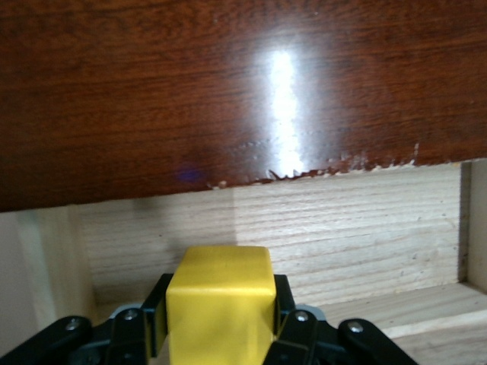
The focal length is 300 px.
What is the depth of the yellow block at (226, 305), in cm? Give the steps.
Actual size ≈ 4.9 cm
Opposite edges: (166, 305), (274, 305)
Size in the image = 274 − 166 = 108 px
Depth = focal length × actual size / size in the image = 300 × 4.9 / 108 = 13.6 cm
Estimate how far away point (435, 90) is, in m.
0.136
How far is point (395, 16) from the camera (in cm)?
13.0
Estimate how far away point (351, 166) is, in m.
0.133
